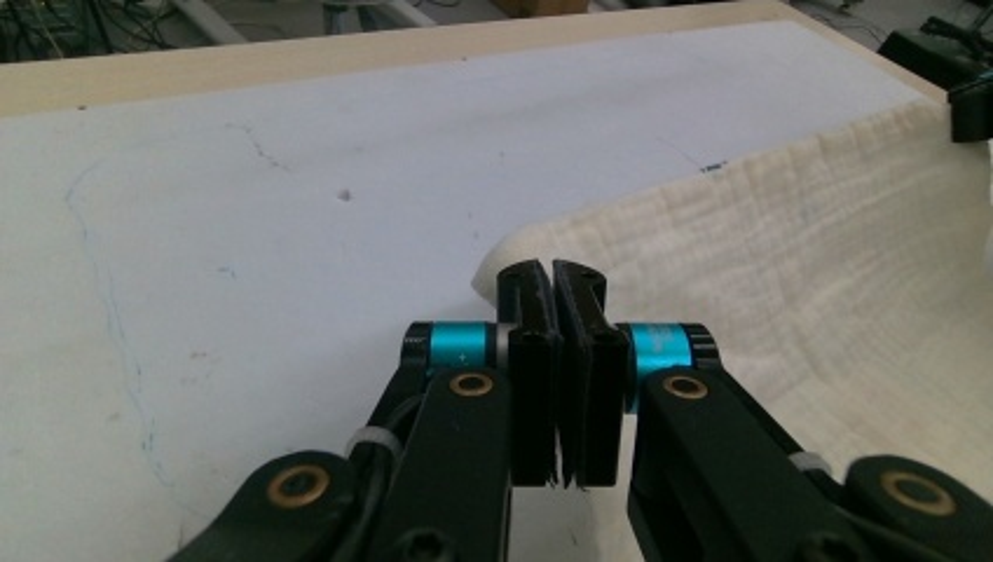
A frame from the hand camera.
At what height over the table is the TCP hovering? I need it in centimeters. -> 6.7
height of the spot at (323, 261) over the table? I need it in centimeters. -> 0.0
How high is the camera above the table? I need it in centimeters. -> 15.4
